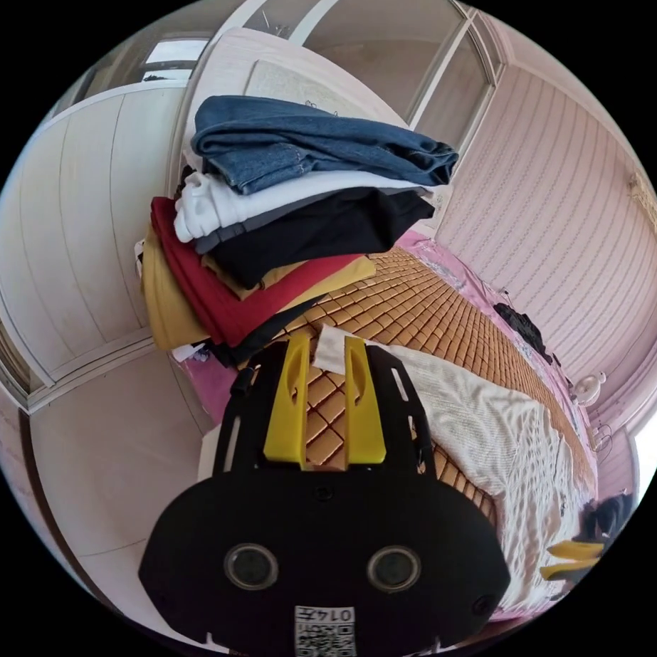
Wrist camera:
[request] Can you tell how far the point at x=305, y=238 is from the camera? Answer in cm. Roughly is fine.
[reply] 20
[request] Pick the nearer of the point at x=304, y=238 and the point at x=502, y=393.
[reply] point at x=304, y=238
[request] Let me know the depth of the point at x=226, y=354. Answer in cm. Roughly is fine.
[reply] 21
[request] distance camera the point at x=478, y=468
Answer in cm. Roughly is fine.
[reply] 21
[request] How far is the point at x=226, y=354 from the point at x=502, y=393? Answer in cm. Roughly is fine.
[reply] 54
